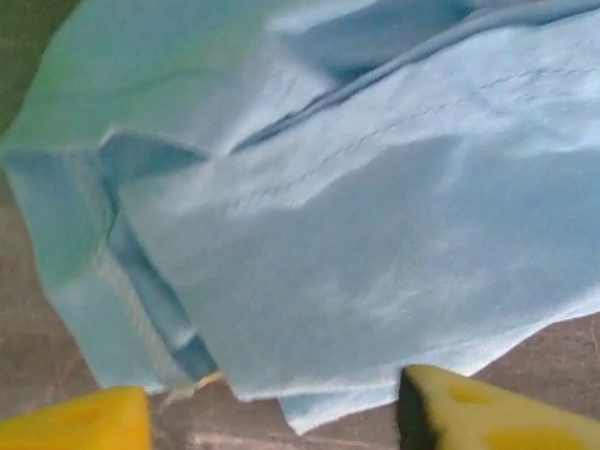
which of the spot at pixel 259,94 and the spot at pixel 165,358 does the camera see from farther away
In terms of distance to the camera, between the spot at pixel 259,94 and the spot at pixel 165,358 the larger belongs to the spot at pixel 165,358.
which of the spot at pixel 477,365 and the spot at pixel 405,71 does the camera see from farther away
In terms of distance to the camera, between the spot at pixel 477,365 and the spot at pixel 405,71 the larger belongs to the spot at pixel 477,365.
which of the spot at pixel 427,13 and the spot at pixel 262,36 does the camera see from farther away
In terms of distance to the camera, between the spot at pixel 427,13 and the spot at pixel 262,36 the larger belongs to the spot at pixel 427,13.
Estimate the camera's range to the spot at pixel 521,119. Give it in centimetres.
In camera coordinates, the spot at pixel 521,119 has a depth of 14.0 centimetres.
